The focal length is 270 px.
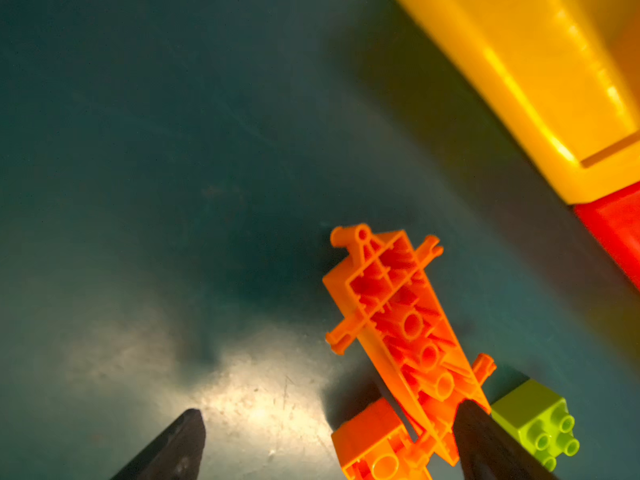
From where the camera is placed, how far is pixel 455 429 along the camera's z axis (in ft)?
0.283

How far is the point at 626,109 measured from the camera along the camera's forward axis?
90 mm

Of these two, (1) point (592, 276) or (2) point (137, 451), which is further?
(1) point (592, 276)

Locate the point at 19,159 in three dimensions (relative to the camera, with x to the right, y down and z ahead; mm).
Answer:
(-103, -26, 96)

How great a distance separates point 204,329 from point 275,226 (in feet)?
0.167

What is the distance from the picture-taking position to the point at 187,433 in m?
0.079

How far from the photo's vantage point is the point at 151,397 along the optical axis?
0.112 meters

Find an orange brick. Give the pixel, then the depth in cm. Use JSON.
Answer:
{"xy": [373, 440], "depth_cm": 11.4}

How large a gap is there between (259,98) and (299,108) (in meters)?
0.016

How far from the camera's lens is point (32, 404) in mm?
103

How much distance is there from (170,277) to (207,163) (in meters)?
0.045

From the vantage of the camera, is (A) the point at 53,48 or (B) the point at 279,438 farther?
(B) the point at 279,438

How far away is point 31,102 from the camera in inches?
3.77

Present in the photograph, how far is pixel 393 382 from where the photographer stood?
113 mm

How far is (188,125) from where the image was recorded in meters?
0.106

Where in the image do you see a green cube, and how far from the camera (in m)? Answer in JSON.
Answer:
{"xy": [539, 419], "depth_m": 0.135}

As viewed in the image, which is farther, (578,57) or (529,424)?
(529,424)

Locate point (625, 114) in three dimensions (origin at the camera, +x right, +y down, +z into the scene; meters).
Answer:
(0.102, -0.039, 0.091)

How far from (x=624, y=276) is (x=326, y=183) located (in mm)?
198
